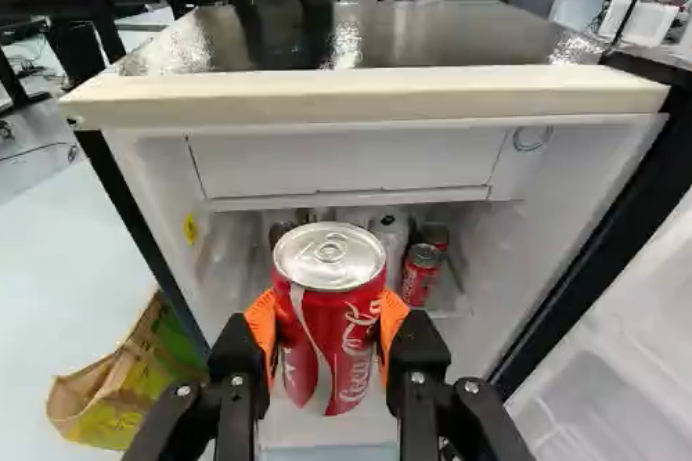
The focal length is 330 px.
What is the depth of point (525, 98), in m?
0.232
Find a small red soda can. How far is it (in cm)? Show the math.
Location: (422, 258)
Opposite edges: (403, 271), (435, 279)
Size in the image = √((435 − 403)² + (279 − 271)²) = 33 px
Physical size ≈ 5.1 cm
Depth = focal length × physical size ÷ size in the image = 330 × 5.1 ÷ 33 = 51.0 cm
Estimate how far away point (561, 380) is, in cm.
31.9
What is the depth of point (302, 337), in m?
0.162
